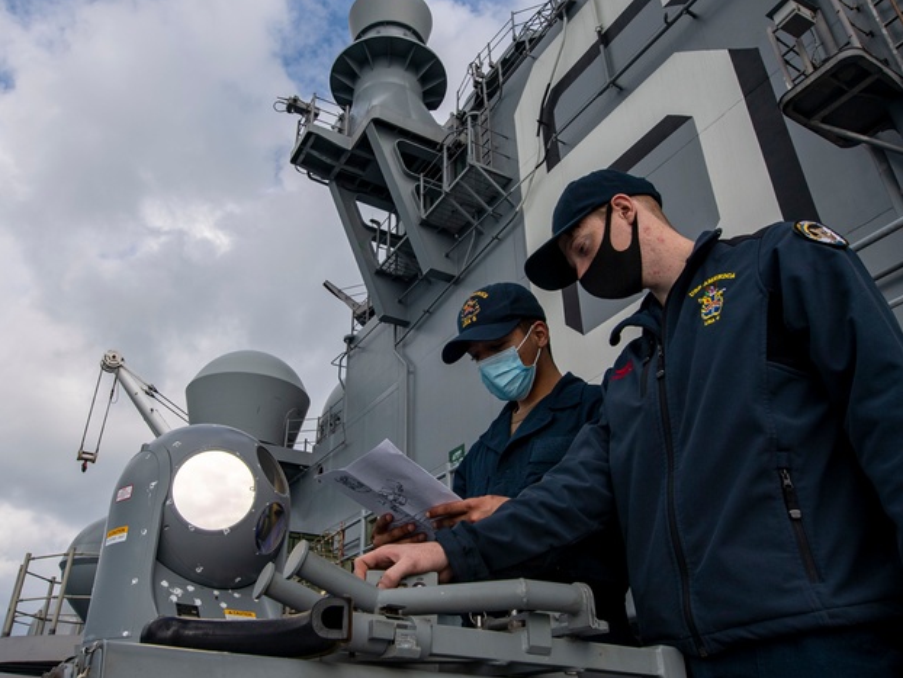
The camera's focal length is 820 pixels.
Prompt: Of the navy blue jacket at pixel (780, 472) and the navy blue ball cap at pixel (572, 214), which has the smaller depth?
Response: the navy blue jacket

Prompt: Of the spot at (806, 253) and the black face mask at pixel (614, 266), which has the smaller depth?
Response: the spot at (806, 253)

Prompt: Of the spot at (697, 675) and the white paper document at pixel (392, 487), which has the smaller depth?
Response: the spot at (697, 675)

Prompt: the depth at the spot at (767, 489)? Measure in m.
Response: around 1.22 meters

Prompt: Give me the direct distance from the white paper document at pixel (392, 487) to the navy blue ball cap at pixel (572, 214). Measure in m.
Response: around 0.64 meters

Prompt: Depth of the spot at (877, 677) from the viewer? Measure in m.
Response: around 1.10 meters

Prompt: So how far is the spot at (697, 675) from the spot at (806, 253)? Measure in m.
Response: around 0.68 meters

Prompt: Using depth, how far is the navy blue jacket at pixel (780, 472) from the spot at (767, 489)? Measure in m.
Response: around 0.03 meters

